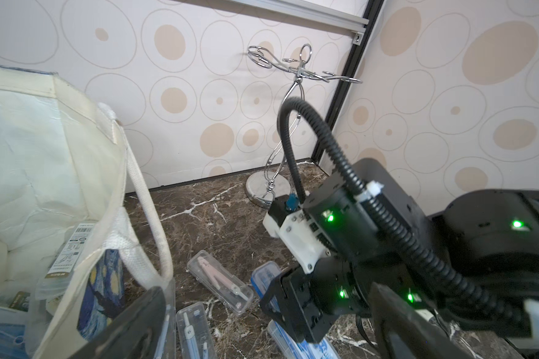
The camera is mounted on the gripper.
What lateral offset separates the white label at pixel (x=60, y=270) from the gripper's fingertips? 11.3 inches to the left
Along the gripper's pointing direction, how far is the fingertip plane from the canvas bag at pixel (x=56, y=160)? 9.2 inches
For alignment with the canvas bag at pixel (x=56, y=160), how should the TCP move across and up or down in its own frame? 12.7 inches to the left / 1.1 inches down
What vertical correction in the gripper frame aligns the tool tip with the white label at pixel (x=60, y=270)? 5.6 inches down
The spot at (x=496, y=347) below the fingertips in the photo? Yes
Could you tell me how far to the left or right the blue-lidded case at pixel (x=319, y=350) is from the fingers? 2.6 inches to the right
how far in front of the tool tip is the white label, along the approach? 5.5 inches
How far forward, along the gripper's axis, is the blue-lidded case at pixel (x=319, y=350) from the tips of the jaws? 3.0 inches
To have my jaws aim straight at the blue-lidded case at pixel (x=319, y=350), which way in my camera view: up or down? Down
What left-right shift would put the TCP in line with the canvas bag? 12.7 inches to the left
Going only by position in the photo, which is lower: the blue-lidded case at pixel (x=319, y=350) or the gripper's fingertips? The blue-lidded case at pixel (x=319, y=350)
